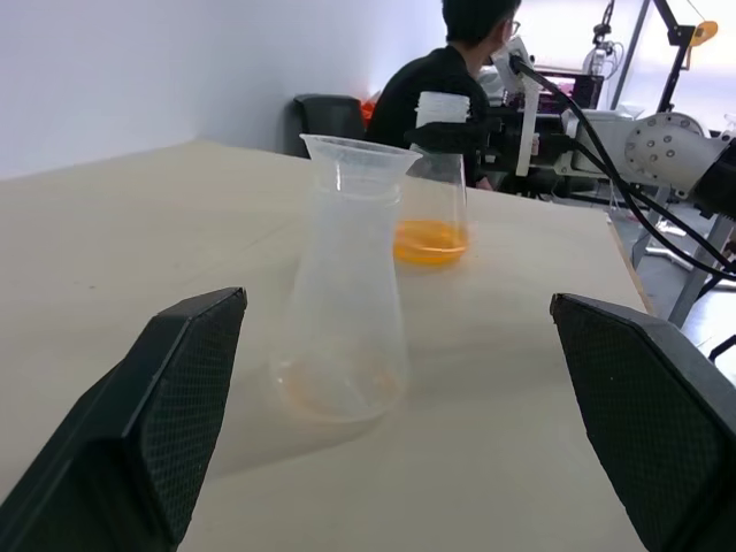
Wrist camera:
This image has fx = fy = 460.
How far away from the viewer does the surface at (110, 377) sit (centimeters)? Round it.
6 centimeters

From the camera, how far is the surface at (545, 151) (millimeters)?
387 millimeters

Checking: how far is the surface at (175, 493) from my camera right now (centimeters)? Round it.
7 centimeters

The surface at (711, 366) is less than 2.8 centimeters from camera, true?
no

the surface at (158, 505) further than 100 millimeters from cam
no

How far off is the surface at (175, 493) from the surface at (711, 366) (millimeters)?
81 millimeters

